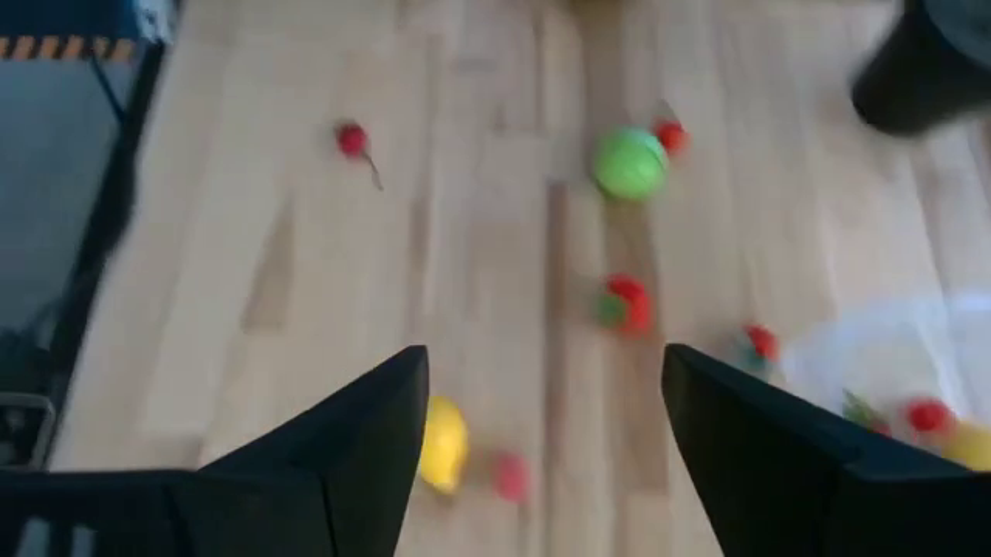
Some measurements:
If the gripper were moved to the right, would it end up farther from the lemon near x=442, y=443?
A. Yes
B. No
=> A.
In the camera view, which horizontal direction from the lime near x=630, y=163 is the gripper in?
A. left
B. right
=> A.
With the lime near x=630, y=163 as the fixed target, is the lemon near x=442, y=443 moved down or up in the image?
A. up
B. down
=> A.
